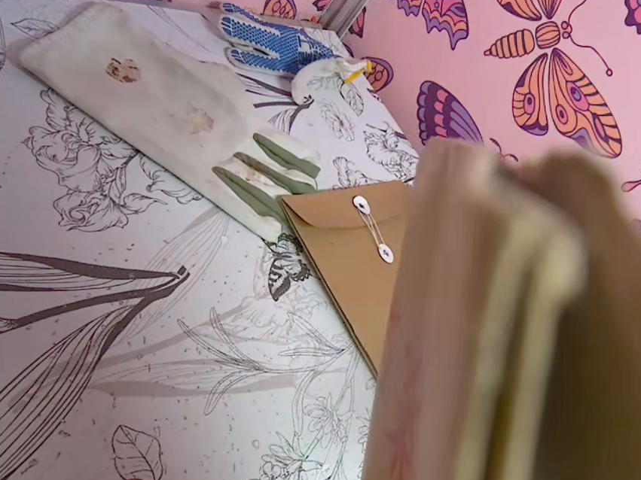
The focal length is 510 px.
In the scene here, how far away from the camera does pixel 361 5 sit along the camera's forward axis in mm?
839

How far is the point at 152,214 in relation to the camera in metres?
0.457

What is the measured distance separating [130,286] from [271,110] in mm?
291

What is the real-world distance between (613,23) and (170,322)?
24.41 inches

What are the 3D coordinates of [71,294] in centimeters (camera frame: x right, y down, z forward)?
(-16.3, 3.7, 38.3)

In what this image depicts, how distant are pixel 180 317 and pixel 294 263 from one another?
0.439ft

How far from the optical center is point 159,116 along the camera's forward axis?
20.20 inches

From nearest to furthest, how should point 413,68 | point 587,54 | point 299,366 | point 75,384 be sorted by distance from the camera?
point 75,384 → point 299,366 → point 587,54 → point 413,68

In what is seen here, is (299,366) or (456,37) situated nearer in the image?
(299,366)

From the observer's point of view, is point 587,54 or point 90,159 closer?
point 90,159

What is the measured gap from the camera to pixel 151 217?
1.489ft

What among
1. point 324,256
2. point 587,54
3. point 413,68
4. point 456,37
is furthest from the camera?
point 413,68

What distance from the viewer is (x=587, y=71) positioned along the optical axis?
2.135 feet

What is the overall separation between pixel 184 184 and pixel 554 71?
51.1 centimetres

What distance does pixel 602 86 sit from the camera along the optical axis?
2.105 ft

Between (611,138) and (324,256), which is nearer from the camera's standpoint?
(324,256)

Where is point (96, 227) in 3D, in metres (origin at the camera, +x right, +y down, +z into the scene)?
(-0.161, -0.006, 0.422)

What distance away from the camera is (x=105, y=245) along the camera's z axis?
418 millimetres

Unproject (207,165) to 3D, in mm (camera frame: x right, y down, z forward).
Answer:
(-100, -63, 512)

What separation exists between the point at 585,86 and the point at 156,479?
2.152ft

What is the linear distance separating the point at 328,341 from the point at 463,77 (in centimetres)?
47.6

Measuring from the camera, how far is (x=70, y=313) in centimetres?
37.5

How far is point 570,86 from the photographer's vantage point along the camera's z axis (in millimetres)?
667
